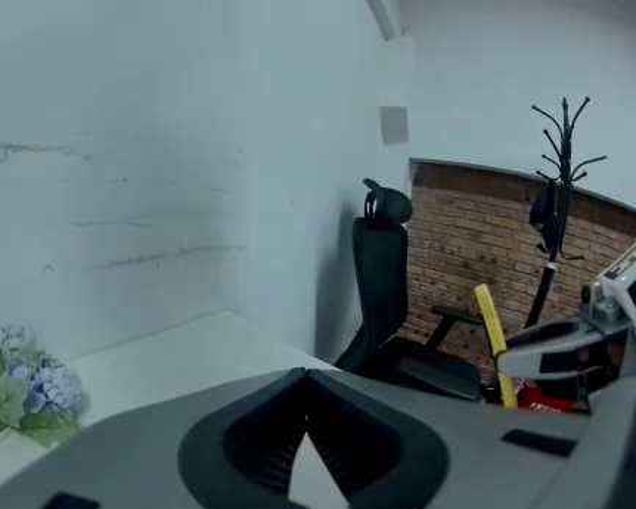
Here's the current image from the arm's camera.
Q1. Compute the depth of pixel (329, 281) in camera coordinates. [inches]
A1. 38.3 inches

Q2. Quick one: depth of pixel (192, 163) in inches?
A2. 13.5 inches

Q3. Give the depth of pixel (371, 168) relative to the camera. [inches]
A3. 45.6 inches

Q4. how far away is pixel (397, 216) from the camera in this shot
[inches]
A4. 37.0 inches

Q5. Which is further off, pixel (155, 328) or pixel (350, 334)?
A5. pixel (350, 334)

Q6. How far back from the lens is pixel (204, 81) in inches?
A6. 12.3 inches

